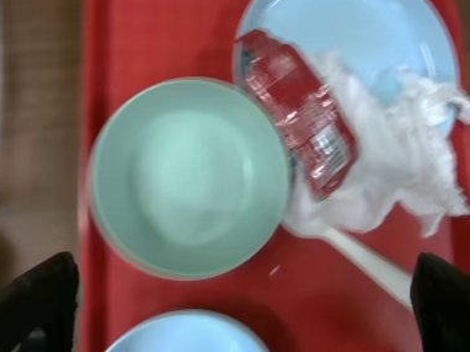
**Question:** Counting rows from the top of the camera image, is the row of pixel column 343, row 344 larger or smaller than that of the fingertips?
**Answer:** larger

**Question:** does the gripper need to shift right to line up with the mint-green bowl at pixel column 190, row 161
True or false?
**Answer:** false

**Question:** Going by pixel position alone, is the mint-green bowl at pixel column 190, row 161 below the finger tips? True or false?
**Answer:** false

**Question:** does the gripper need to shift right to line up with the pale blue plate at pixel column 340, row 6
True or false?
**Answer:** true

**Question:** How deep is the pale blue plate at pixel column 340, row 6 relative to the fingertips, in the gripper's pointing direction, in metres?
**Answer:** approximately 0.27 metres

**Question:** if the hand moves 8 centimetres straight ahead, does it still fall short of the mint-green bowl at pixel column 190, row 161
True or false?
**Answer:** true

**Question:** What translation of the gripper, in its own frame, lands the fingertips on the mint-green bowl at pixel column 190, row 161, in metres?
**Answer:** 0.04 metres left, then 0.07 metres down, then 0.17 metres forward

